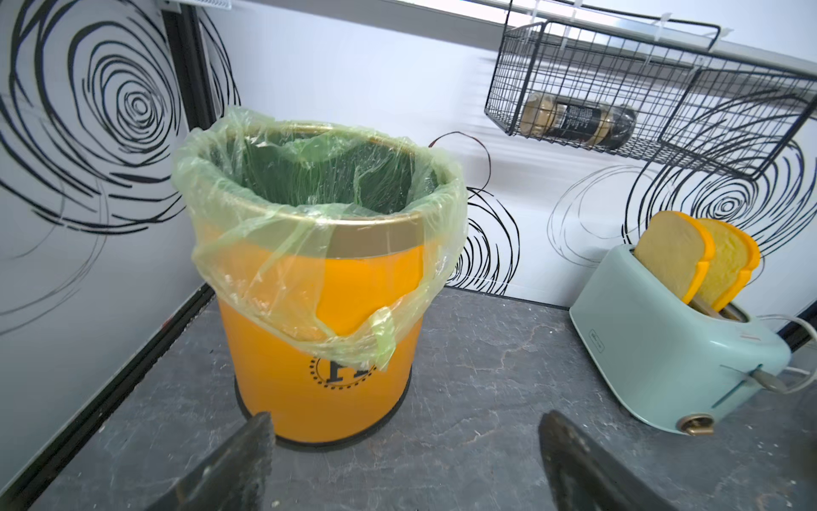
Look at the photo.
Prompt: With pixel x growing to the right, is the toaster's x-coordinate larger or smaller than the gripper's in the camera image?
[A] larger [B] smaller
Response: A

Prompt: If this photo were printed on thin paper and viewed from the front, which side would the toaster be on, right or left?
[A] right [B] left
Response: A

